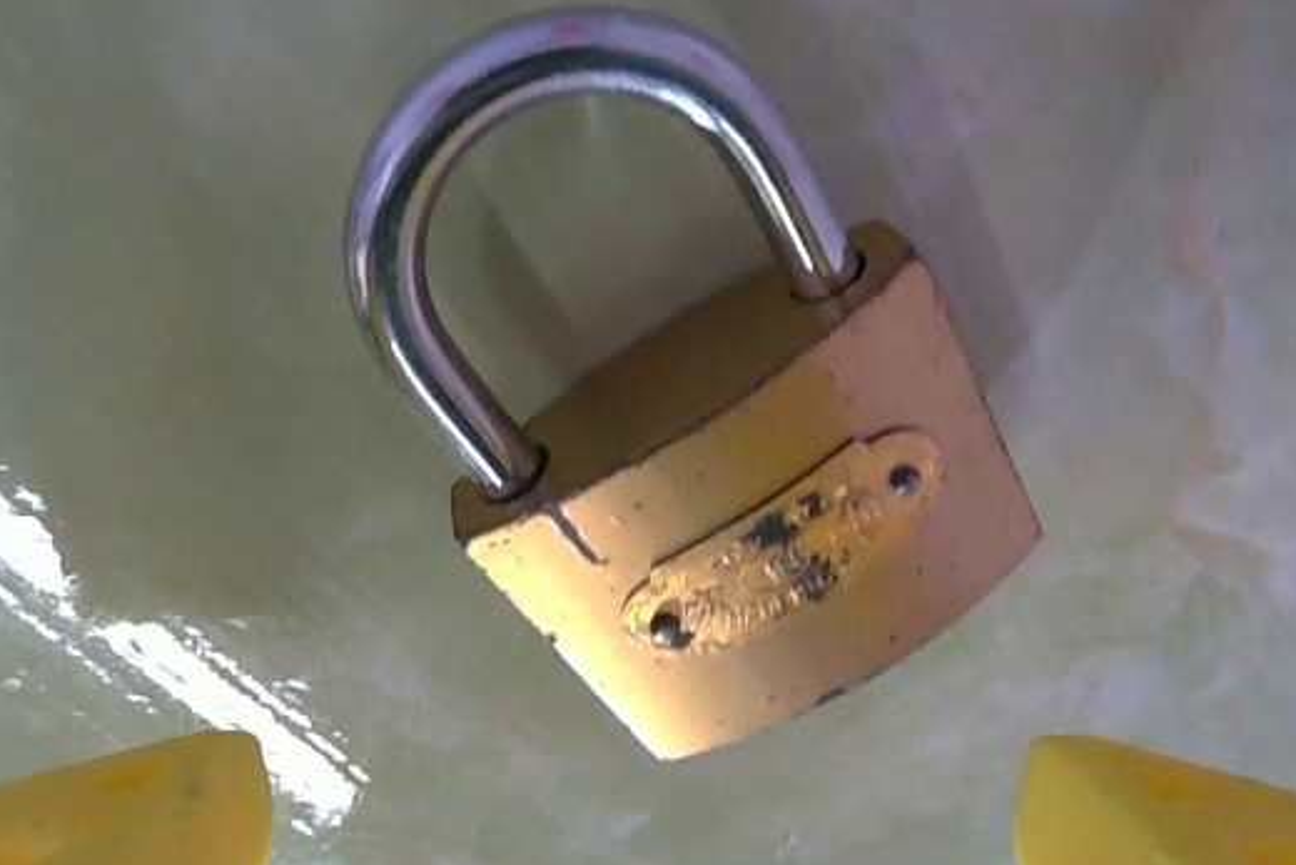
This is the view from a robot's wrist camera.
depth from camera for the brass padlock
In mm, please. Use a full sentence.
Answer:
The brass padlock has a depth from the camera of 86 millimetres.
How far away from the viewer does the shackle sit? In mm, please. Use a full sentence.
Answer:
The shackle appears at a camera distance of 70 millimetres.
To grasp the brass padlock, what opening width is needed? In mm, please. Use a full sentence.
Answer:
Side to side, the width of the brass padlock is about 43 millimetres.
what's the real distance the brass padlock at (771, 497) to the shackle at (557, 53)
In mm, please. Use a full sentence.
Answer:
The actual distance between the brass padlock at (771, 497) and the shackle at (557, 53) is close to 41 millimetres.
